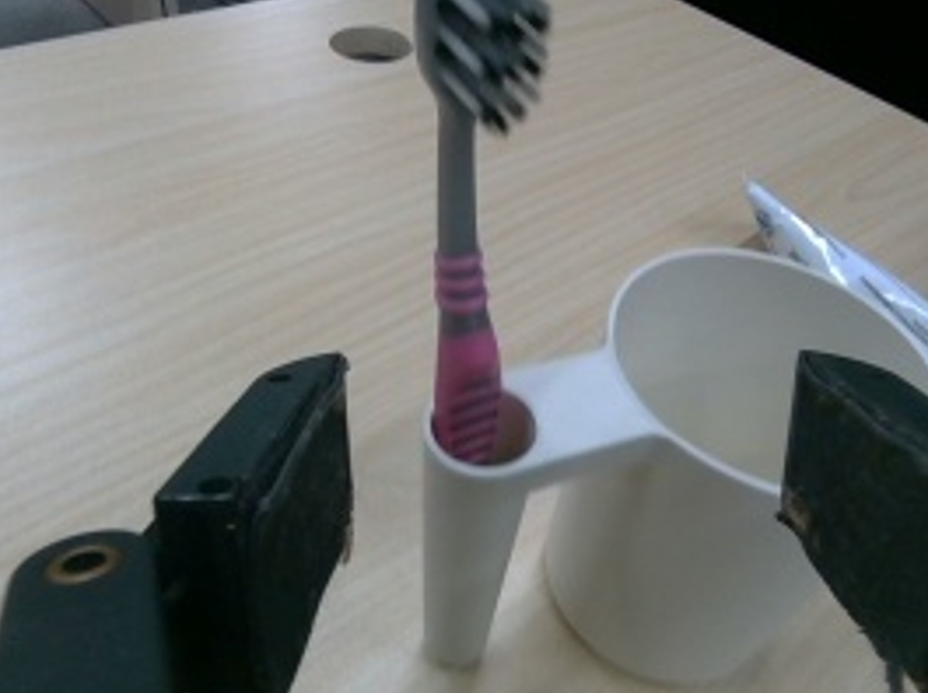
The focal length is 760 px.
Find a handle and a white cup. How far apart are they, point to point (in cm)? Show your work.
Handle: at (590, 425), depth ≈ 14.5 cm
White cup: at (649, 418), depth ≈ 14.8 cm
Offset in the image plane ≈ 1.2 cm
Depth offset = 14.8 − 14.5 = 0.3 cm
Total distance = √(offset in the image plane² + depth offset²) = √(1.2² + 0.3²) = 1.2 cm
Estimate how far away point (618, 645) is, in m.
0.202
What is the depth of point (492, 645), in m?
0.211
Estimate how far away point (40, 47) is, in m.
0.407
